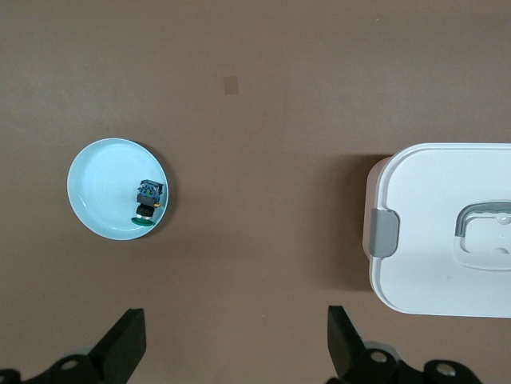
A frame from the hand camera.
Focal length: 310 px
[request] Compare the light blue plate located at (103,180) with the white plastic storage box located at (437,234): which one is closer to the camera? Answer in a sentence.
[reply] Comparing the light blue plate located at (103,180) with the white plastic storage box located at (437,234), the nearer to the camera is the white plastic storage box.
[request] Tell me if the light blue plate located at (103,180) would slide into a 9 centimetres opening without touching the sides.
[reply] No.
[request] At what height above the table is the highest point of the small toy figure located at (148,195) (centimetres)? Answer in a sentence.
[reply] Measured up from the table, the highest point of the small toy figure located at (148,195) is at 3.3 centimetres.
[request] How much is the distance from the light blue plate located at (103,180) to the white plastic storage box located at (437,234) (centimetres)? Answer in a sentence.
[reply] The white plastic storage box located at (437,234) lies at a distance from the light blue plate located at (103,180) of about 55.2 centimetres.
